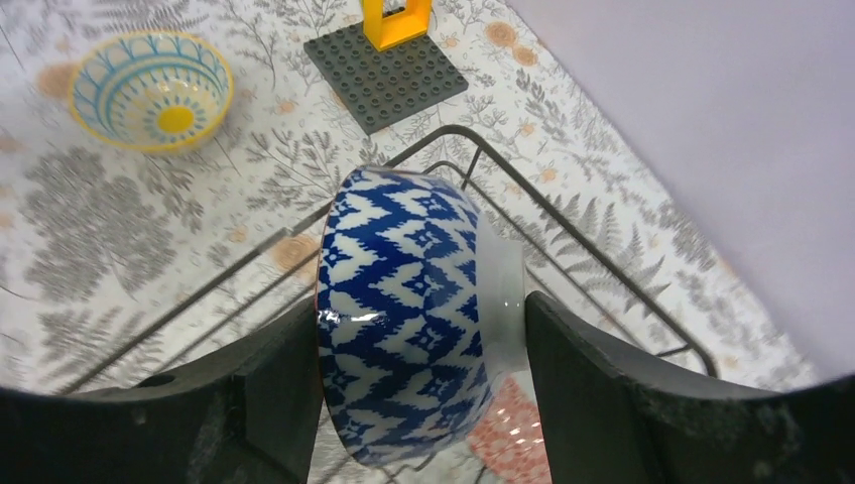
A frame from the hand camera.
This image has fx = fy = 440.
Operator: To land on the blue bowl at <403, 333>, should the pink bowl at <509, 434> move up or down on screen?
Robot: up
Operator: Looking at the picture, are the fingertips to the right or to the left of the pink bowl at <509, 434>?
Robot: left
Operator: To end up at the blue bowl at <403, 333>, does the pink bowl at <509, 434> have to move farther from the camera or closer to it?
Robot: closer
